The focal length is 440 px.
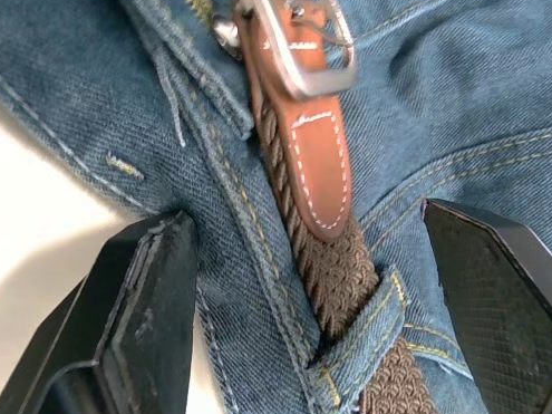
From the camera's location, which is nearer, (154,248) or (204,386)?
(154,248)

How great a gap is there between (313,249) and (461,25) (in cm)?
9.2

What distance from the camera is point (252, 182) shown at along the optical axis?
94mm

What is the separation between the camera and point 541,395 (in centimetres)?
6.3

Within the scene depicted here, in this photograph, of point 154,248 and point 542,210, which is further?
point 542,210

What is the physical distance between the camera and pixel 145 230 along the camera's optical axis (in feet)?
0.26

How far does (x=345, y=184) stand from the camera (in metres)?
0.10

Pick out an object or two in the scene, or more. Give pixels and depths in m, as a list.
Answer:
- braided belt (338,275): 0.098 m
- buckle (296,29): 0.095 m

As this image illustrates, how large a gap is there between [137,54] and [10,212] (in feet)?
0.14

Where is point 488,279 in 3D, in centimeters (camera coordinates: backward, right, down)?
(-7.5, 3.7, 1.2)

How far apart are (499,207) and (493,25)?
61mm

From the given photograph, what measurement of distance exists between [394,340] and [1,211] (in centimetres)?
9.0

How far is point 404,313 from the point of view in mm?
106

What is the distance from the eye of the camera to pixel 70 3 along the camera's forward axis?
8.8cm

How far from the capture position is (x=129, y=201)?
0.10m

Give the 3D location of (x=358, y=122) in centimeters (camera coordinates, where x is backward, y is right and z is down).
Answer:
(-11.6, 2.2, -2.3)

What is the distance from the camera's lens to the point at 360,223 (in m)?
0.12
